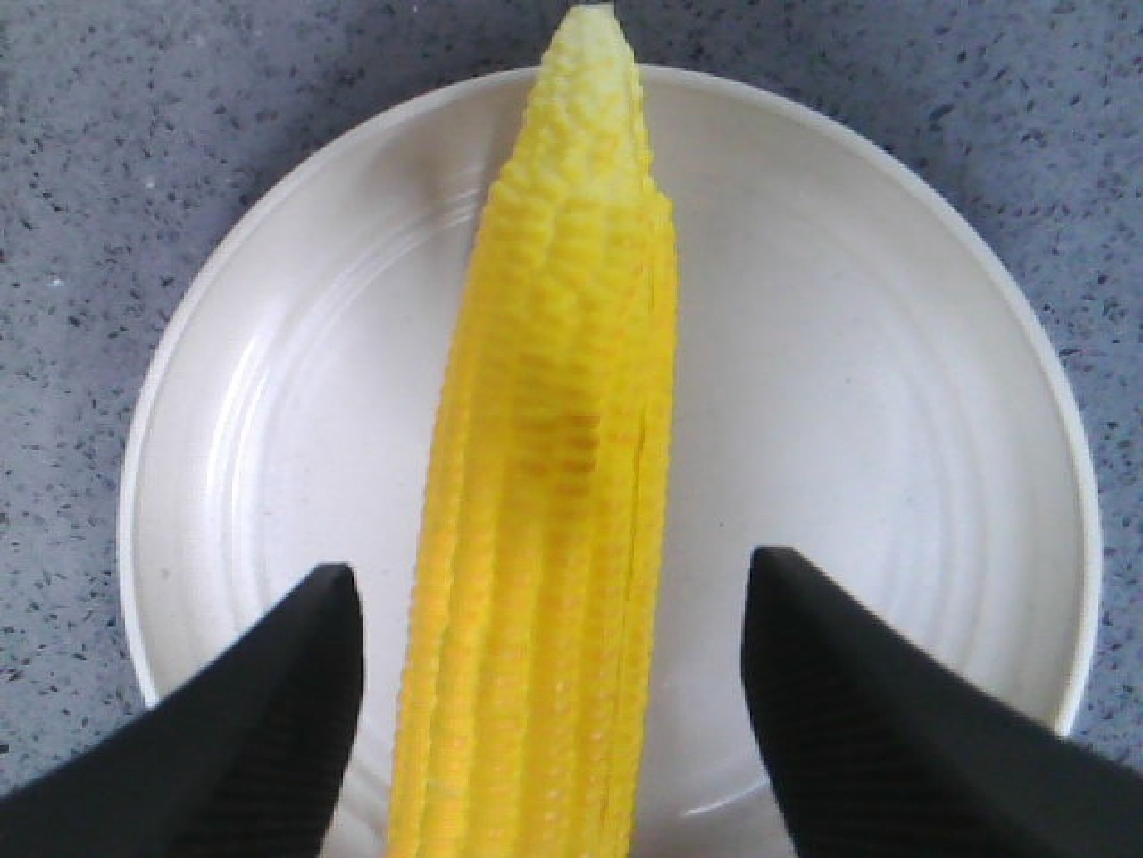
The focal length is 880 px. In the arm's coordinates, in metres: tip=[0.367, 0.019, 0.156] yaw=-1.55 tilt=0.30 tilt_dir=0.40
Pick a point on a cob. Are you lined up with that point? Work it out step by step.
Cob: pixel (545, 496)
Going straight down, the gripper lands at: (565, 561)
Gap right in the image ≈ -0.003 m
Gap up in the image ≈ 0.010 m
Image right, in the arm's axes = (cos(yaw), sin(yaw)) = (cos(-1.55), sin(-1.55)) = (0.021, -1.000)
Image up, in the arm's axes = (-sin(yaw), cos(yaw)) = (1.000, 0.021)
Move = gap right × image right + gap up × image up = -0.003 × (0.021, -1.000) + 0.010 × (1.000, 0.021) = (0.010, 0.003) m
New position = tip + move = (0.367, 0.019) + (0.010, 0.003) = (0.377, 0.022) m
Length of the move = √(0.010² + 0.003²) = 0.010 m
Lined up (within 0.02 m)? 0.010 < 0.02, so yes
